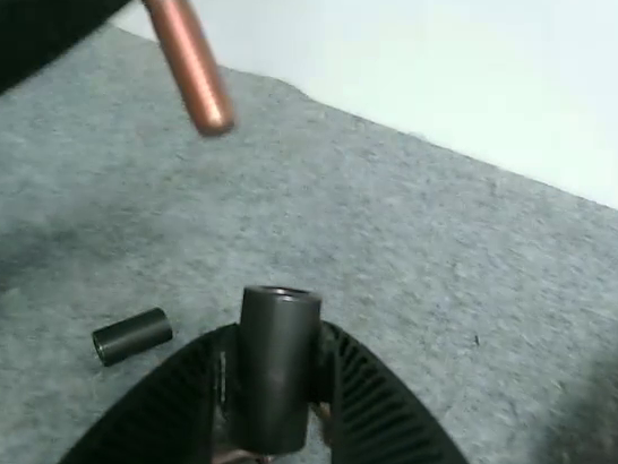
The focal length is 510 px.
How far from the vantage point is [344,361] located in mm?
114

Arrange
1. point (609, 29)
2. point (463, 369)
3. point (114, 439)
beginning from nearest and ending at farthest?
1. point (114, 439)
2. point (463, 369)
3. point (609, 29)

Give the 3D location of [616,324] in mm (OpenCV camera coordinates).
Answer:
(179, 54, 300)

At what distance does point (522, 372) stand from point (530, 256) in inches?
4.18

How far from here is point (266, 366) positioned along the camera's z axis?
121mm

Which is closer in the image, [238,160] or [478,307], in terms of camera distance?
[478,307]

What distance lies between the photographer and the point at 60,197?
1.089 feet

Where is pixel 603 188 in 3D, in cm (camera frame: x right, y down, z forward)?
(23.3, -3.4, 40.9)

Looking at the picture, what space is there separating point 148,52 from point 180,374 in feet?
1.711

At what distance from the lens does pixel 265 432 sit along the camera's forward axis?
0.120 meters

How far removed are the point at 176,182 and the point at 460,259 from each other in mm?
202

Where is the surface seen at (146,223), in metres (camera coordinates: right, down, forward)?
(-0.102, -0.005, 0.321)

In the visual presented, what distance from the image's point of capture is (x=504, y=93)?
1.362 feet

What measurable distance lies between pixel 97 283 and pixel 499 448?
0.706 ft

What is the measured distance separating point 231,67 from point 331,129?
0.519 ft

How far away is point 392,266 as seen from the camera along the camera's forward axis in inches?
12.51

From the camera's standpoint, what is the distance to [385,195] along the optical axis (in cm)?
38.3

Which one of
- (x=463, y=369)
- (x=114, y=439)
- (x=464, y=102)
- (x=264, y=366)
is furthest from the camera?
(x=464, y=102)

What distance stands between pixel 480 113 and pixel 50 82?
383mm

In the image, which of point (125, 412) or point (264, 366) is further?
point (264, 366)

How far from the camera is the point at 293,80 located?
20.24 inches

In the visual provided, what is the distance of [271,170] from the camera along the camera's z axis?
391mm
